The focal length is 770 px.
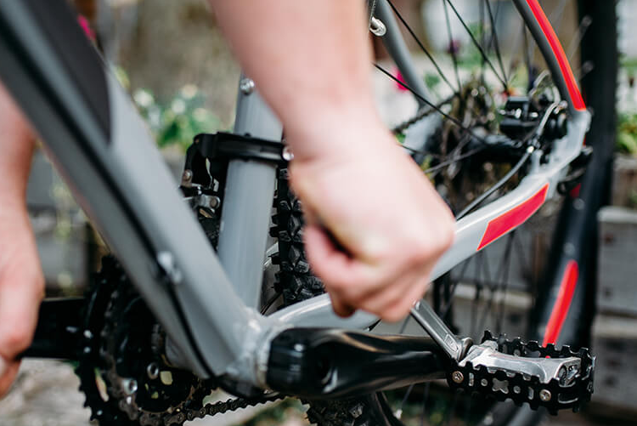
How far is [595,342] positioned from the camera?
1525 mm

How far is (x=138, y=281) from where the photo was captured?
60 cm

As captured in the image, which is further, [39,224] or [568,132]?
[39,224]

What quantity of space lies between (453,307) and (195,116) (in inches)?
44.4

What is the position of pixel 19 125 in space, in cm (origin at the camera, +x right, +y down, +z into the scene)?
(-25, -7, 63)

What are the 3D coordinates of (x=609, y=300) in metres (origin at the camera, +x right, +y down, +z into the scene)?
(0.57, 0.17, 1.52)

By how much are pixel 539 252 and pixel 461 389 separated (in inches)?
32.8

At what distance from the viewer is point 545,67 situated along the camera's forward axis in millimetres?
1348

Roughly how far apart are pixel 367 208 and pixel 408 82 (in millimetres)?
767

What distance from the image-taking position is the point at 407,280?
0.57m

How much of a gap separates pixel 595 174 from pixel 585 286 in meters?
0.22

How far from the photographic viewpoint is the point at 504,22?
9953mm

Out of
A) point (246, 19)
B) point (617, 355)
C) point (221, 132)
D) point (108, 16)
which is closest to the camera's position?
point (246, 19)

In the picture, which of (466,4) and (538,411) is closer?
(538,411)

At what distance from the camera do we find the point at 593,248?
154 cm

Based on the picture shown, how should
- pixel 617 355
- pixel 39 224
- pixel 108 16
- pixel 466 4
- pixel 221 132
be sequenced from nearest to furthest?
pixel 221 132 < pixel 617 355 < pixel 39 224 < pixel 108 16 < pixel 466 4

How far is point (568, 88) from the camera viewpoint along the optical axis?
1233 mm

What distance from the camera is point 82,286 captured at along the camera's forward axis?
219 cm

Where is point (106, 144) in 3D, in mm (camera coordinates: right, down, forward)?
(-148, -47, 537)

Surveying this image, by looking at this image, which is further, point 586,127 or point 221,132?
point 586,127

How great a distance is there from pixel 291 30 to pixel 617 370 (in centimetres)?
122

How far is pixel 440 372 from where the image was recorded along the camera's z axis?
884 mm

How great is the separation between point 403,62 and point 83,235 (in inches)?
50.3
